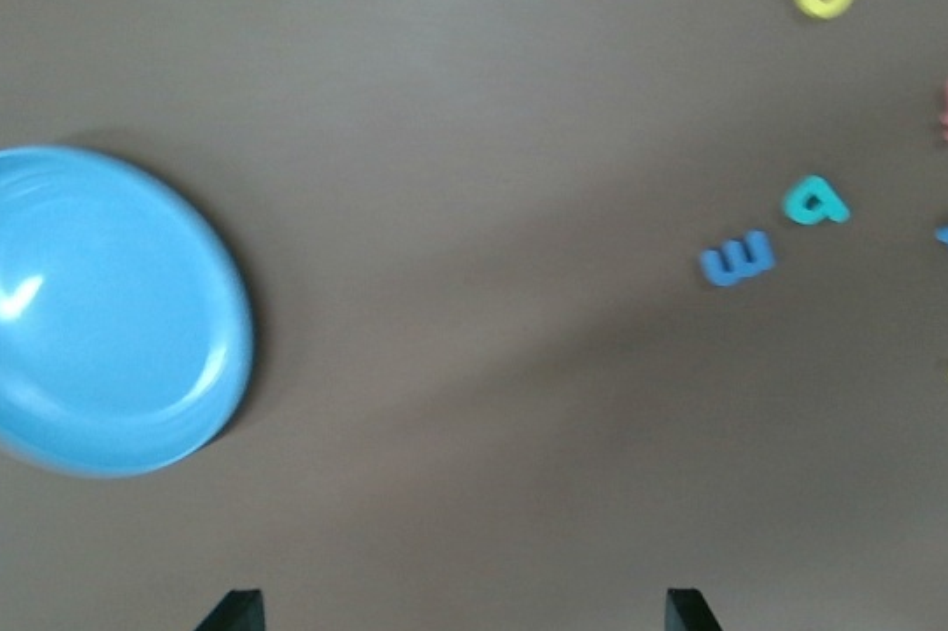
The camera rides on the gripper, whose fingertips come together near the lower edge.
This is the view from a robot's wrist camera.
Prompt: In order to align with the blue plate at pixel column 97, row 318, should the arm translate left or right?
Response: left

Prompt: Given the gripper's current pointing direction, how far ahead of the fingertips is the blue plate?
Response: 250 mm

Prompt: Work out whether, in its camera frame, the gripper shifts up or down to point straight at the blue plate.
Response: up

